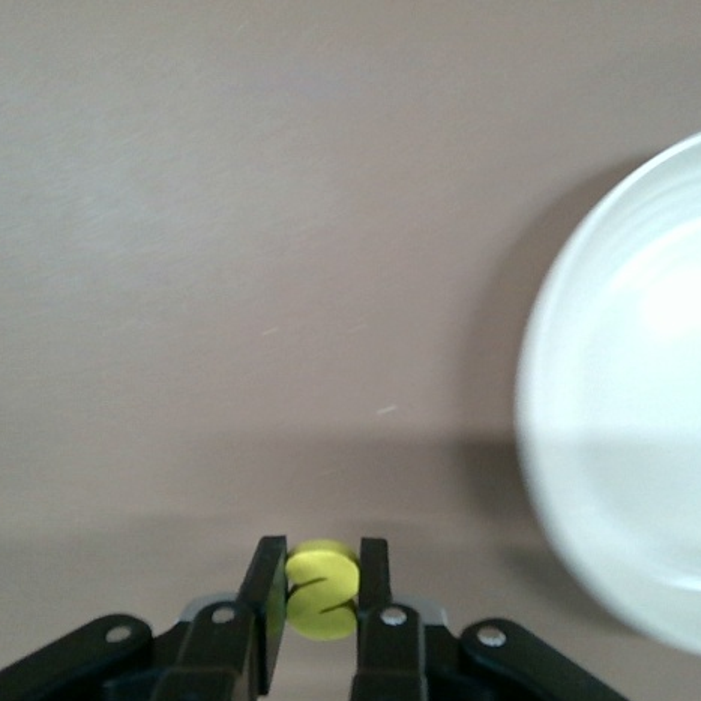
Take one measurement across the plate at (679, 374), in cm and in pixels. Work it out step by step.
Physical size ~ 18.0 cm
Edges: (678, 144), (678, 646)
Size in pixels = 646 - 144 = 502 px
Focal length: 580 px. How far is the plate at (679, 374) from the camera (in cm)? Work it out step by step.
Depth = focal length * physical size / size in pixels = 580 * 18.0 / 502 = 20.8 cm
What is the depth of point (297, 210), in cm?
21.6
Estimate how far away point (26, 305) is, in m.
0.209
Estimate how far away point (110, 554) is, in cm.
21.6
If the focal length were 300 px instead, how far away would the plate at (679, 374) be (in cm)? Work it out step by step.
Depth = focal length * physical size / size in pixels = 300 * 18.0 / 502 = 10.8 cm
